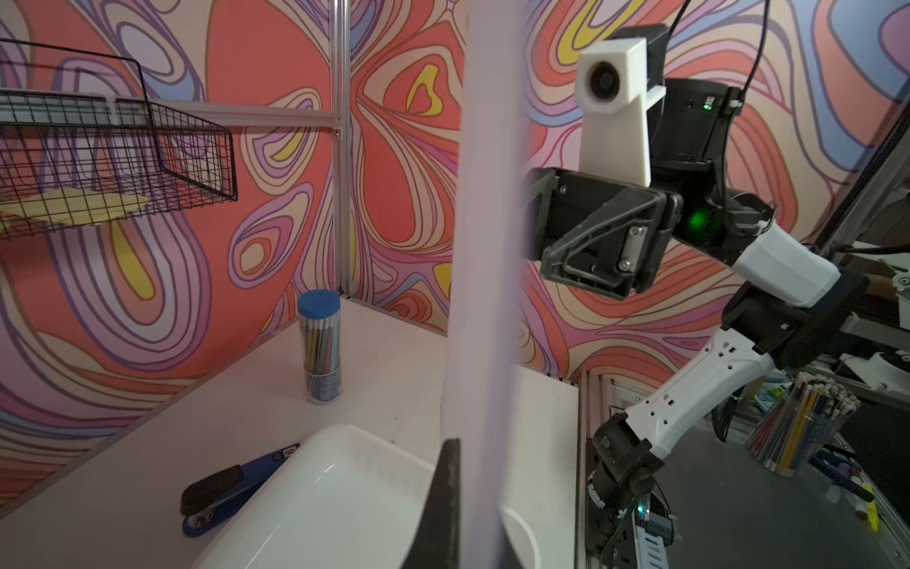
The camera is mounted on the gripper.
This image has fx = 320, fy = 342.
The blue stapler sits toward which compass direction, west or east, if this photo was taken with the camera level and looking north? Format: JSON Answer: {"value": "west"}
Hit the blue stapler sideways toward the farthest side edge of the frame. Which way is that, left or right? Format: JSON Answer: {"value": "right"}
